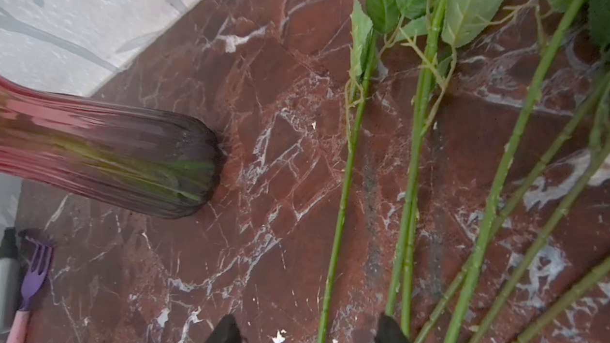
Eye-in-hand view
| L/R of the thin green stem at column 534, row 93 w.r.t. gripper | Right |
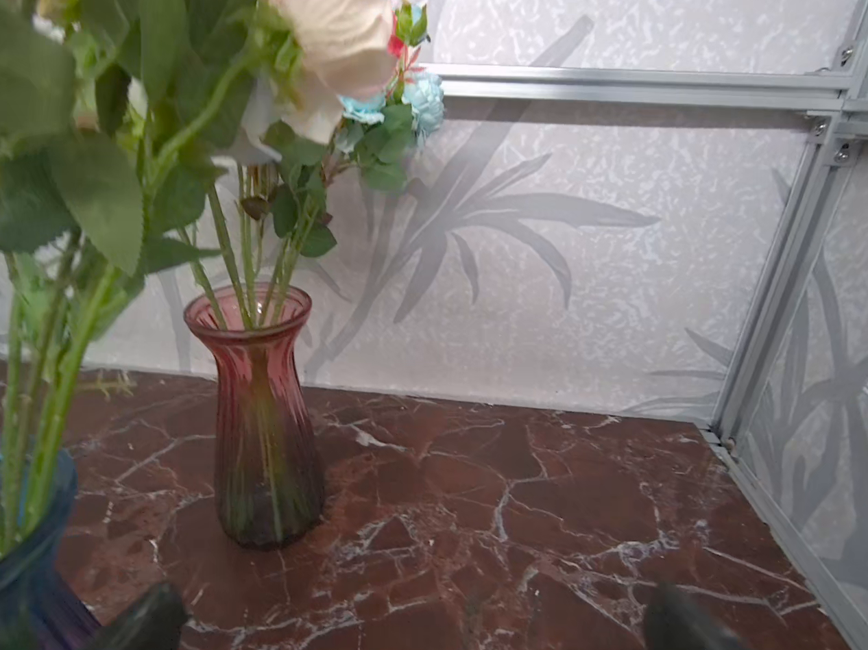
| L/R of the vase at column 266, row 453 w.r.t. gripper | Left |
